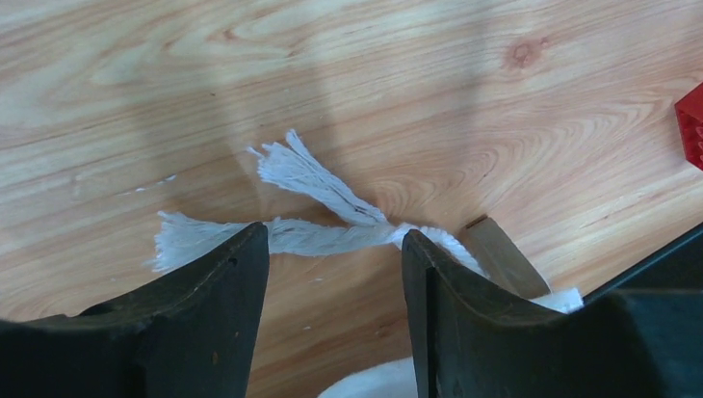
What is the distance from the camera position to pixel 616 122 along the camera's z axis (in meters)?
0.191

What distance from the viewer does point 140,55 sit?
0.331 ft

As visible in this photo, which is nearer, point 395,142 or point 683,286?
point 395,142

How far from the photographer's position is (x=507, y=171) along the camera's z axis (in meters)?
0.186

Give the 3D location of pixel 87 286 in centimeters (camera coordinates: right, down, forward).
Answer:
(-9.4, 3.1, 14.6)

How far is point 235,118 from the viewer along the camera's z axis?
122mm

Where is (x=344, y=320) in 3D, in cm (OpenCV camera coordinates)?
(-0.4, 6.5, 22.5)

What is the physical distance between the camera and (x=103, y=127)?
0.110m

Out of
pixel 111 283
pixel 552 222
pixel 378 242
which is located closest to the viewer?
pixel 111 283

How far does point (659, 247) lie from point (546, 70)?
253mm

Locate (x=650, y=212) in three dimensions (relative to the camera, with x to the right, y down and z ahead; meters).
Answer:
(0.198, 0.009, 0.272)

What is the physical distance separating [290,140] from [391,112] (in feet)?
0.117

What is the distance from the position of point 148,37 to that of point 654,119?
0.222 meters

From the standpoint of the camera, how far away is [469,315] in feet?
0.232

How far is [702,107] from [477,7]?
0.467 ft

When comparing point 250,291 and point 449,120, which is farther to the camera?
point 449,120

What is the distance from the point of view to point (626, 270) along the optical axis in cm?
32.8

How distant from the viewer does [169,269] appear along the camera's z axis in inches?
6.00

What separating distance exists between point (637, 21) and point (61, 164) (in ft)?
0.657

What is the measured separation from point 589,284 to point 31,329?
35.9 cm

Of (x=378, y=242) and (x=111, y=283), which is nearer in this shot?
(x=111, y=283)

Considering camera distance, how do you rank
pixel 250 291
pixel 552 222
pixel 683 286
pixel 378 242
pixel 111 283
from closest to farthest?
pixel 250 291 → pixel 111 283 → pixel 378 242 → pixel 552 222 → pixel 683 286

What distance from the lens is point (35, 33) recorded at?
0.295 ft
